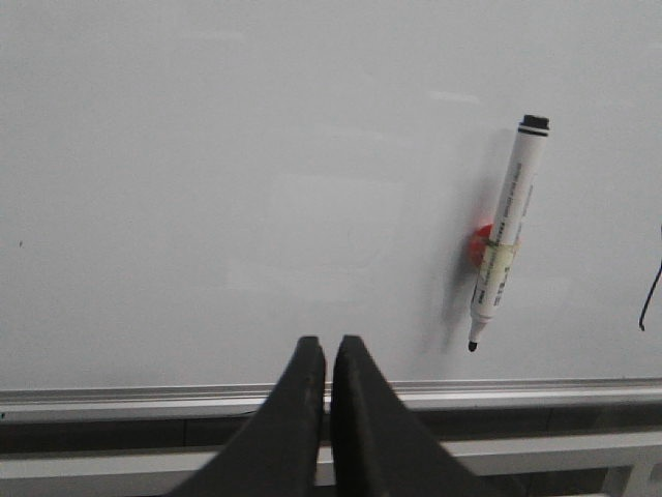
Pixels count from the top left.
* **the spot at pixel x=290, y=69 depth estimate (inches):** 9.7
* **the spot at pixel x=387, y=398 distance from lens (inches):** 3.4
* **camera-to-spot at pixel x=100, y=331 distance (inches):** 10.6
